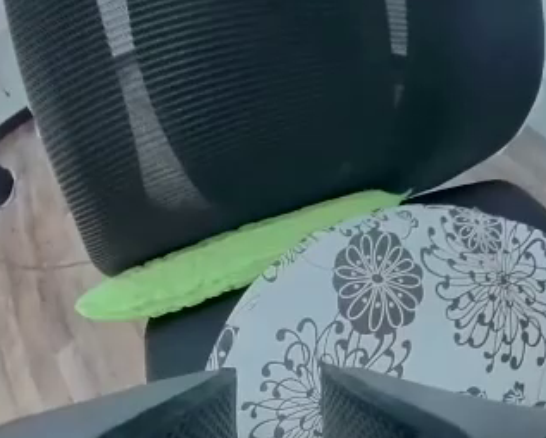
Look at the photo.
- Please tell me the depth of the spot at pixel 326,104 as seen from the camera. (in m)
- approximately 0.174 meters
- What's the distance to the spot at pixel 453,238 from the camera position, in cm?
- approximately 21.8 centimeters
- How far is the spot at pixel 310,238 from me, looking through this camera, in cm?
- approximately 21.8 centimeters
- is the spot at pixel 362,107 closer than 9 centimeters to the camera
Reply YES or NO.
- NO
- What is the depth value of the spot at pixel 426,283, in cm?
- approximately 19.3 centimeters
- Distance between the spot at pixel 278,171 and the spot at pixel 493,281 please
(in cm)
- approximately 21.2 centimeters
